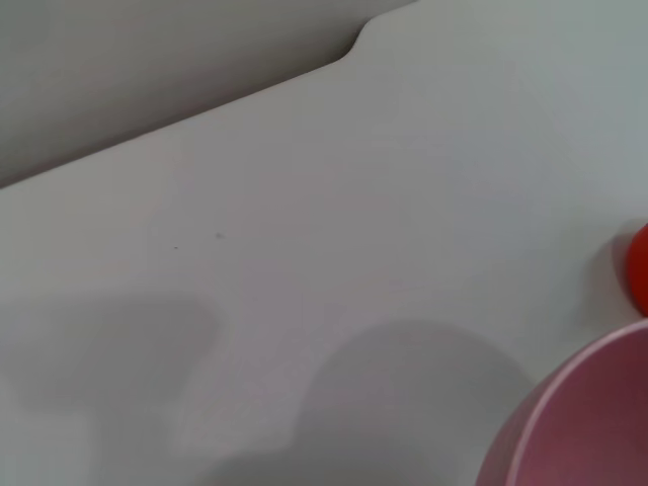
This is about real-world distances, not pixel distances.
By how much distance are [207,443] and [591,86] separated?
38.3 centimetres

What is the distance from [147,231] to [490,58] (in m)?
0.289

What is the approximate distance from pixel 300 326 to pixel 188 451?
0.081m

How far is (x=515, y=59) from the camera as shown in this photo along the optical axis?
469mm

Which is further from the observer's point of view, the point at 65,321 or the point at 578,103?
the point at 578,103

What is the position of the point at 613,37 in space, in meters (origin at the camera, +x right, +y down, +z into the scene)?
(0.242, -0.170, 0.509)

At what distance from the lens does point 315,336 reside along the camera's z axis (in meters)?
0.319

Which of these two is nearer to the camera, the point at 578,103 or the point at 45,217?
the point at 45,217

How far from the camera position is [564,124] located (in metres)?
0.443

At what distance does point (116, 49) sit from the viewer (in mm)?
334

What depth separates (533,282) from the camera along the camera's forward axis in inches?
14.42

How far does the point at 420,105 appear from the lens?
1.388ft

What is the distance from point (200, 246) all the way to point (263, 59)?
0.155 m

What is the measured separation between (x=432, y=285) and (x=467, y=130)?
12.8 cm

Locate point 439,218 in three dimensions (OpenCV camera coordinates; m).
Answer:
(0.075, -0.017, 0.376)

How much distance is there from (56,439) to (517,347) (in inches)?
9.29

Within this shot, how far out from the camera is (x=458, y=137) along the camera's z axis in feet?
1.360

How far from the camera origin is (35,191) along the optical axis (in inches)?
13.02

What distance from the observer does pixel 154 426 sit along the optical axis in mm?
280

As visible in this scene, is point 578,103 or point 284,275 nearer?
point 284,275

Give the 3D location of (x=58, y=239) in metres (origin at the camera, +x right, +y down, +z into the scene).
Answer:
(-0.132, -0.003, 0.318)
